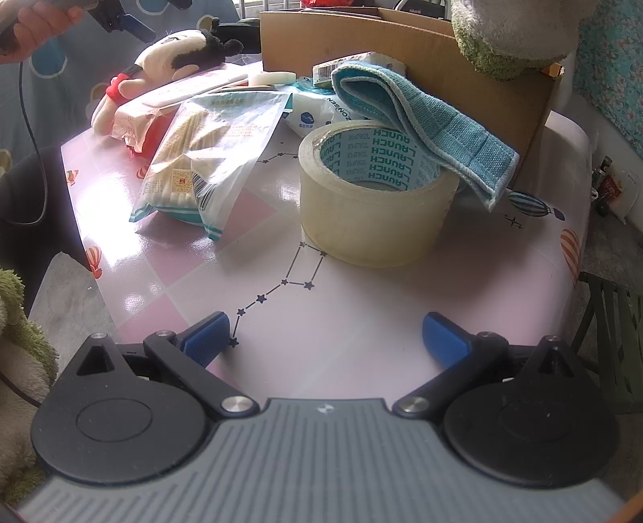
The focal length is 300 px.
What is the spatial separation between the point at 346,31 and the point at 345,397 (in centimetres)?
34.7

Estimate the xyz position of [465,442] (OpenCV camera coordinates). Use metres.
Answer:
(0.026, 0.035, 0.042)

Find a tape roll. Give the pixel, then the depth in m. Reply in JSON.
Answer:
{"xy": [374, 201], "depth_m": 0.158}

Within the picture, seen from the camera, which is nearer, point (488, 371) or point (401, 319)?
point (488, 371)

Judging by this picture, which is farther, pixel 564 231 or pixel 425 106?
pixel 564 231

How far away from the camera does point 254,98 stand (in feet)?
0.74

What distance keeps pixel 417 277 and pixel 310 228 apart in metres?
0.08

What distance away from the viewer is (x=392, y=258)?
0.628ft

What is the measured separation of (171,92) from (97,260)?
0.648ft

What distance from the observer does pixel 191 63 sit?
1.060 feet

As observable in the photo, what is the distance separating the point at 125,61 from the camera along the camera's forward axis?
942 millimetres

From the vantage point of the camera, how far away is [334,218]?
0.586 feet

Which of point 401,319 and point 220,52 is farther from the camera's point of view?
point 220,52

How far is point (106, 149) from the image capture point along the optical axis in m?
0.31

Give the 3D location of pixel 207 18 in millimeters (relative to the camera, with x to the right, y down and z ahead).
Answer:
(-585, -1136, 1086)

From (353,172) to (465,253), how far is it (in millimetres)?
108

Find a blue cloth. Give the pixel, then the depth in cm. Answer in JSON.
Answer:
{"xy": [434, 125], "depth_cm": 17.7}

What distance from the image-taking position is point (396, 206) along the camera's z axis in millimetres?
158

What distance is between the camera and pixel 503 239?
8.56 inches
